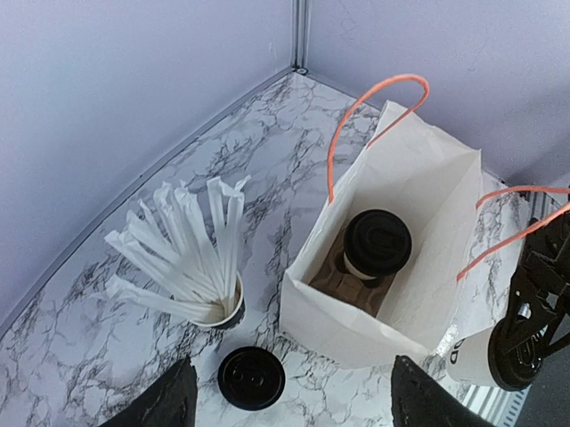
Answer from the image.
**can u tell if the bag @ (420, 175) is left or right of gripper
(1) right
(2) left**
1

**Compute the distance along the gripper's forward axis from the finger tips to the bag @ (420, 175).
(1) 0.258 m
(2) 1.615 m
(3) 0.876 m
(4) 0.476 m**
1

